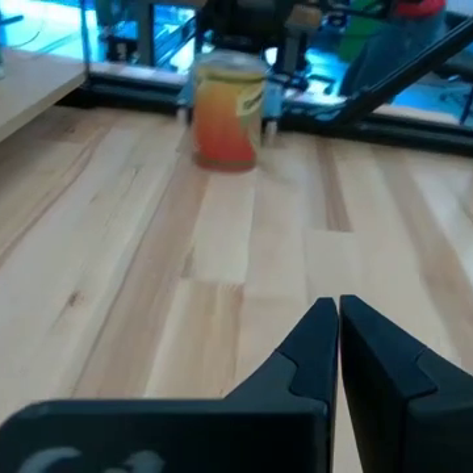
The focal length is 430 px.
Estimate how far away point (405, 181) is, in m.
0.472
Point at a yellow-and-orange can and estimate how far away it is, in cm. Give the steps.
Position in the image: (230, 72)
Edges: (220, 168), (232, 52)
Span in pixels = √((232 - 220)² + (168 - 52)²) = 117 px
True span ≈ 10.6 cm
Depth = focal length · true span / span in pixels = 430 · 10.6 / 117 = 39.0 cm
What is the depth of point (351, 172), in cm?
47.0
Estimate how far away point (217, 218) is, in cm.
35.4
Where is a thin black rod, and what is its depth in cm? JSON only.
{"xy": [361, 104], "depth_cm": 52.6}
